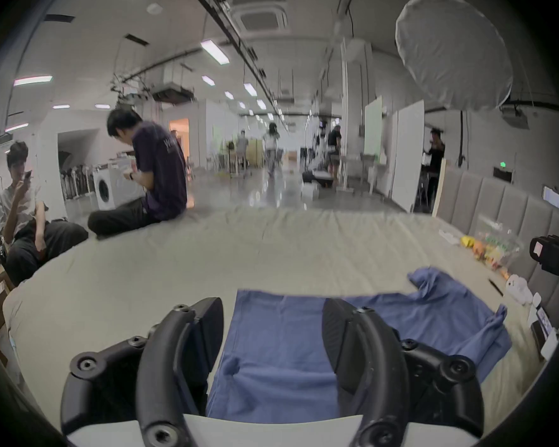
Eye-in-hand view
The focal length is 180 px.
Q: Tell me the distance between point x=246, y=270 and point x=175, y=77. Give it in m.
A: 7.732m.
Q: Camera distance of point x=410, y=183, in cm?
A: 228.3cm.
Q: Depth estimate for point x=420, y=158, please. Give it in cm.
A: 192.2cm.
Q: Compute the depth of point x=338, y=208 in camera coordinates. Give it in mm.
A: 2614mm.
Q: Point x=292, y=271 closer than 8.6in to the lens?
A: Nope.
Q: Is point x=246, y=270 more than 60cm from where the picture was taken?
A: Nope.
